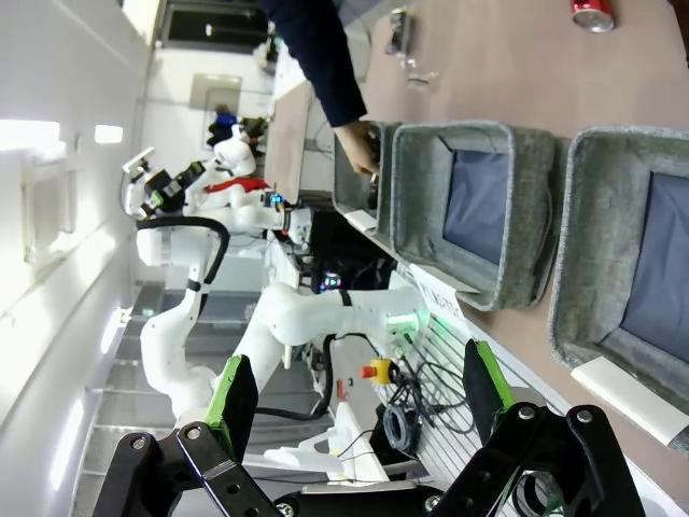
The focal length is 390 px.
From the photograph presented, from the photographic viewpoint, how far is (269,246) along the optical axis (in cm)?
257.1

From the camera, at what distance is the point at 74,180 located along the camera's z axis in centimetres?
278.1

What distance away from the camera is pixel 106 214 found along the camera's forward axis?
3.673m

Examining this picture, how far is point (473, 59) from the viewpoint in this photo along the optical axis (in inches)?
22.98

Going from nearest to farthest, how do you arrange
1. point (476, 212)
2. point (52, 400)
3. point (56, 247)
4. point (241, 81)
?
1. point (476, 212)
2. point (52, 400)
3. point (56, 247)
4. point (241, 81)

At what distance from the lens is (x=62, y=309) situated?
2539 mm

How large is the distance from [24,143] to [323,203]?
2.030 meters

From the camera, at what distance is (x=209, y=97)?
4989 mm

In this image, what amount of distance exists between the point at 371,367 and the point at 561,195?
79.9cm

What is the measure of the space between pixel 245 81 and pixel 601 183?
5672 mm

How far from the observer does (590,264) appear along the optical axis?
345 mm

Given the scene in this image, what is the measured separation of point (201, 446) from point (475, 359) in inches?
3.56

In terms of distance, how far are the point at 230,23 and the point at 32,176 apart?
12.402 ft

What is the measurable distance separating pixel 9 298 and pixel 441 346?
2389 mm

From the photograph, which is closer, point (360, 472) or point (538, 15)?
point (538, 15)

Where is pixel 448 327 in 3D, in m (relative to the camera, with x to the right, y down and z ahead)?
(0.238, 0.143, 0.878)

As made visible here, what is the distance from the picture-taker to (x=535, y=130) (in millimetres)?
391

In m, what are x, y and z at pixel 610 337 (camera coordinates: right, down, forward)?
(0.279, 0.075, 0.342)

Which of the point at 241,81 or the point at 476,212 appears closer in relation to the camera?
the point at 476,212

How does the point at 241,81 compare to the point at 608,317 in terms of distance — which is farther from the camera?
the point at 241,81

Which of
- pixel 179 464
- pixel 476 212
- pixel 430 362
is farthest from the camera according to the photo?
pixel 430 362

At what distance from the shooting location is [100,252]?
139.56 inches

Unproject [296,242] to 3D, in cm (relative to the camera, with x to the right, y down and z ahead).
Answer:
(-25.1, -12.0, 203.5)
